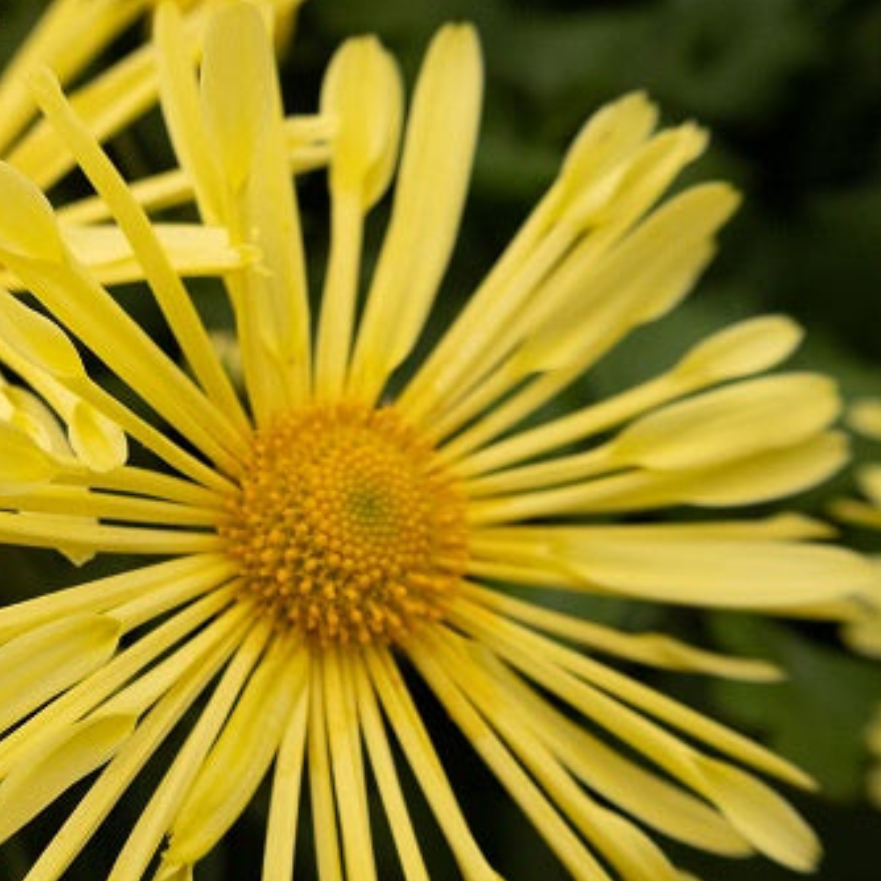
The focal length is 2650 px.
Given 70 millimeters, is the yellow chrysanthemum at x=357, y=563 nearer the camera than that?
no
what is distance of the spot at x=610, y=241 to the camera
~173 millimeters
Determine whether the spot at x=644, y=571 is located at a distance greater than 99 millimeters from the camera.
yes
